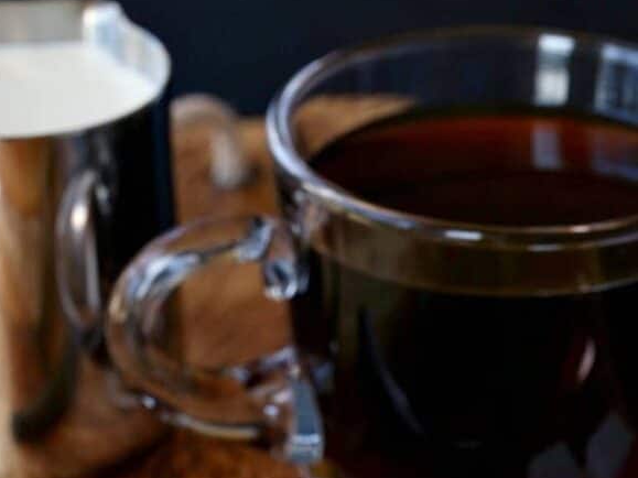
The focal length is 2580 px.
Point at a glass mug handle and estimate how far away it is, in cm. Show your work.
Pixel: (230, 388)
Edge pixels: (164, 234), (293, 462)
Apparent size = √((293 − 164)² + (462 − 234)²) = 262 px
Physical size ≈ 6.0 cm
Distance = focal length × physical size ÷ apparent size = 2580 × 6.0 ÷ 262 = 59.1 cm
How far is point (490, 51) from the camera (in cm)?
59.9
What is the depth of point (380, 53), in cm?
60.0
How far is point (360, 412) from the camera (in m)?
0.563
